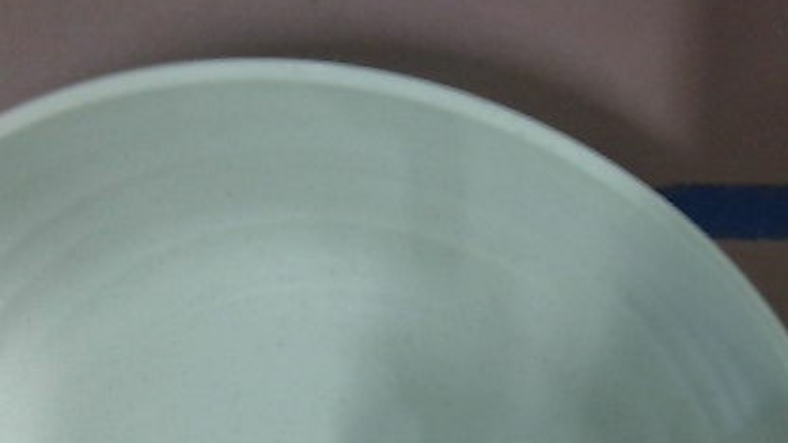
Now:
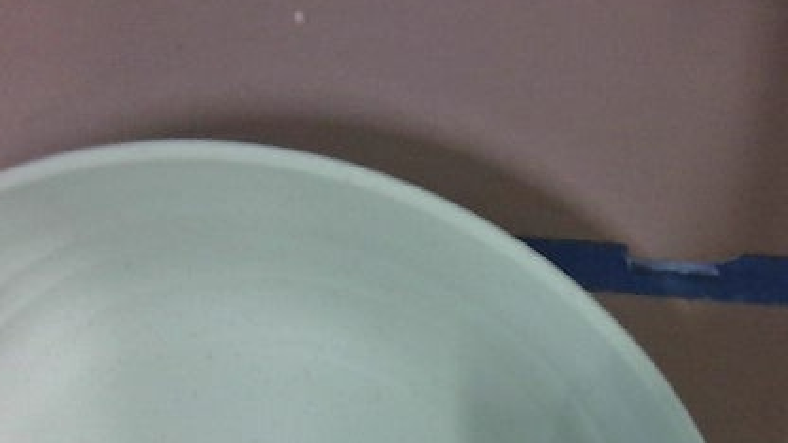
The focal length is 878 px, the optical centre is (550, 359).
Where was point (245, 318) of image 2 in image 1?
[403, 293]
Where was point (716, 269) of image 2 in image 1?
out of view
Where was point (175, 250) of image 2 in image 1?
[331, 223]
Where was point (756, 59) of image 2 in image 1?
out of view
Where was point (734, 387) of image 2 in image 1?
out of view
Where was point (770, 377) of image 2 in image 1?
out of view
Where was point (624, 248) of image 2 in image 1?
out of view
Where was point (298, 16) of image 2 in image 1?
out of view
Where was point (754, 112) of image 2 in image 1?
out of view
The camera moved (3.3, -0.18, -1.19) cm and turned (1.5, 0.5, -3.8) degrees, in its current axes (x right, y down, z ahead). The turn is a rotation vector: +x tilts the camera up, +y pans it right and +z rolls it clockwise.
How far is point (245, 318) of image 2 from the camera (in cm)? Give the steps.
Same point in image 1: (403, 293)
Lens distortion: small
Without the rotation = (403, 293) rotated by (-1.5, -0.5, 3.8) degrees = (399, 306)
Shift in x = 399 − 245 = 154 px
Pixels from centre = 399 − 550 = -151 px
Depth = (focal length × move right − pixels from centre × move ahead) ÷ shift = (878 × 3.3 − (-151) × (-1.19)) ÷ 154 = (2897.4 − 179.69) ÷ 154 = 2717.71 ÷ 154 = 17.6 cm
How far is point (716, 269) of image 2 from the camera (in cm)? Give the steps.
Same point in image 1: out of view, so can't triangulate
Depth ≈ 17.7 cm
